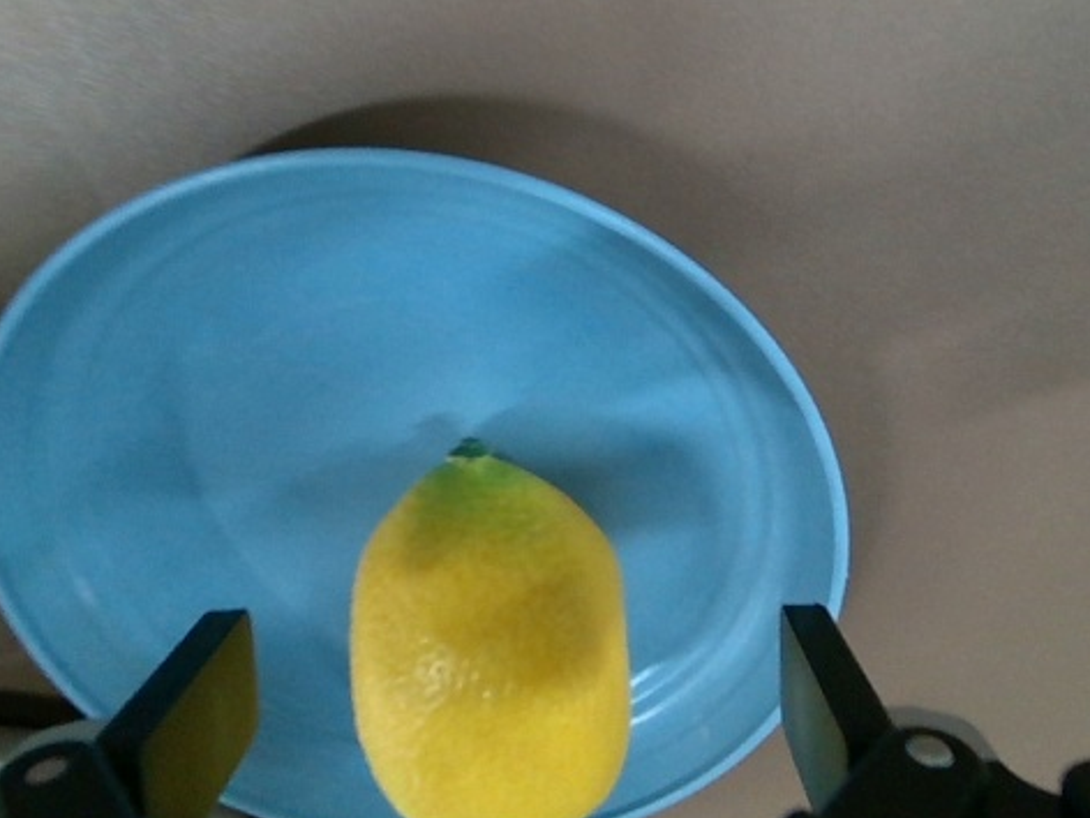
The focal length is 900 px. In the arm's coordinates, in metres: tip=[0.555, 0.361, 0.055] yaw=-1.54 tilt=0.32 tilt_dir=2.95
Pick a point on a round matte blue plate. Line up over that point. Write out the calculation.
Round matte blue plate: at (183, 361)
Spot straight below the gripper: (538, 498)
Gap right in the image ≈ -0.084 m
Gap up in the image ≈ 0.024 m
Image right, in the arm's axes = (cos(yaw), sin(yaw)) = (cos(-1.54), sin(-1.54)) = (0.031, -1.000)
Image up, in the arm's axes = (-sin(yaw), cos(yaw)) = (1.000, 0.031)
Move = gap right * image right + gap up * image up = -0.084 * (0.031, -1.000) + 0.024 * (1.000, 0.031) = (0.021, 0.085) m
Goal = tip + move = (0.555, 0.361) + (0.021, 0.085) = (0.576, 0.446) m
Length of the move = sqrt(0.021^2 + 0.085^2) = 0.088 m
Lined up before the move (within 0.02 m)? 0.088 >= 0.02, so no
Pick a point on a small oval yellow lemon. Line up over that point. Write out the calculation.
Small oval yellow lemon: at (488, 643)
Spot straight below the gripper: (538, 498)
Gap right in the image ≈ -0.008 m
Gap up in the image ≈ -0.016 m
Image right, in the arm's axes = (cos(yaw), sin(yaw)) = (cos(-1.54), sin(-1.54)) = (0.031, -1.000)
Image up, in the arm's axes = (-sin(yaw), cos(yaw)) = (1.000, 0.031)
Move = gap right * image right + gap up * image up = -0.008 * (0.031, -1.000) + (-0.016) * (1.000, 0.031) = (-0.016, 0.008) m
Goal = tip + move = (0.555, 0.361) + (-0.016, 0.008) = (0.539, 0.369) m
Length of the move = sqrt((-0.016)^2 + 0.008^2) = 0.018 m
Lined up before the move (within 0.02 m)? 0.018 < 0.02, so yes
